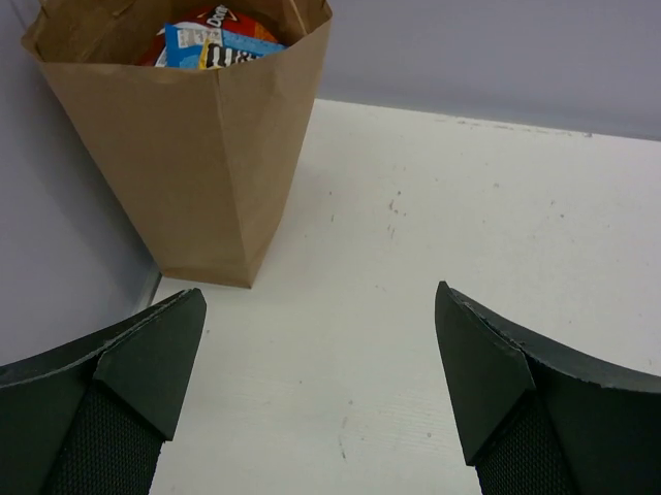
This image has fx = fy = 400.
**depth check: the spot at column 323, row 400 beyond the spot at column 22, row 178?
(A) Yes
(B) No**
A

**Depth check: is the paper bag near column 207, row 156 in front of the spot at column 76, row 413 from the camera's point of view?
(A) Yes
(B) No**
B

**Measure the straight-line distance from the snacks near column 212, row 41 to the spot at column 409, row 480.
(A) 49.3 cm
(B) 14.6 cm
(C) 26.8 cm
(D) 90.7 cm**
A

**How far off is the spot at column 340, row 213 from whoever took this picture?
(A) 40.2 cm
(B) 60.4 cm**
B

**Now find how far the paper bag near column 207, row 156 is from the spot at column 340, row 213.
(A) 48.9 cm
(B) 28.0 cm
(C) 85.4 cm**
B

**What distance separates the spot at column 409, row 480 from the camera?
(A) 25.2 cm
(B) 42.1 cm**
B

